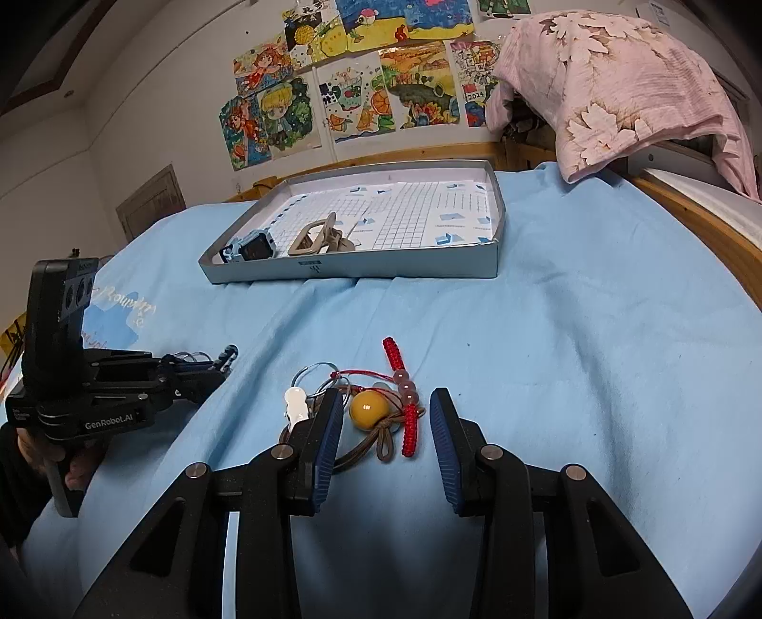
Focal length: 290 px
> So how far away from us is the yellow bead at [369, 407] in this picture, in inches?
about 4.8 in
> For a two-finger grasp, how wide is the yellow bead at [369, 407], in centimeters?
about 1.7 cm
